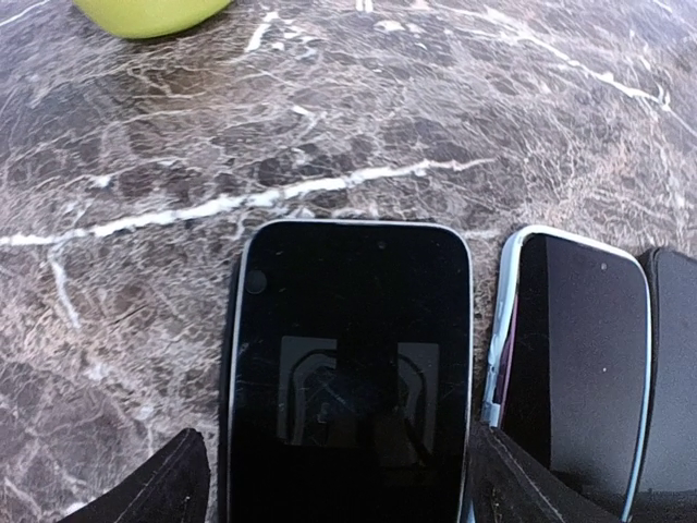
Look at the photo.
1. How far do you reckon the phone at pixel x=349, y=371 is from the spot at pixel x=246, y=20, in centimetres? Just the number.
19.0
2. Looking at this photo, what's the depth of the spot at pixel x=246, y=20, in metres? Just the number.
0.176
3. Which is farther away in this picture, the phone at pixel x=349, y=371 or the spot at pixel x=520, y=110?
spot at pixel x=520, y=110
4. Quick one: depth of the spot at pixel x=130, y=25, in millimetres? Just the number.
140
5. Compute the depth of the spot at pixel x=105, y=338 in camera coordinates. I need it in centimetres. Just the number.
12.0
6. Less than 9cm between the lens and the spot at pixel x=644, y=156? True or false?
false
